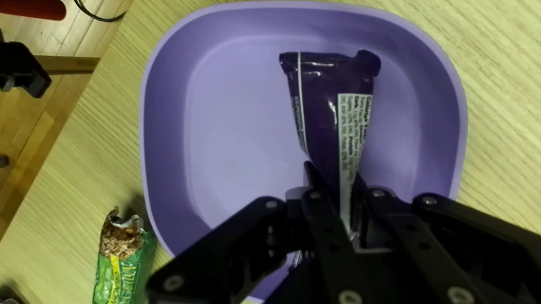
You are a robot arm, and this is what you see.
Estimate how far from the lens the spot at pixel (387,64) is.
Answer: 17.2 centimetres
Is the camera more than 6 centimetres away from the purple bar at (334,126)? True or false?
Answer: True
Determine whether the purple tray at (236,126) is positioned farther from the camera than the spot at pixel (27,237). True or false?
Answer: False
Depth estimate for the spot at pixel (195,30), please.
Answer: 17.7 centimetres
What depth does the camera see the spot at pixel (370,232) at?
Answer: 12.2 centimetres
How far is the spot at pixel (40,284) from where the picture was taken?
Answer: 31.5 centimetres
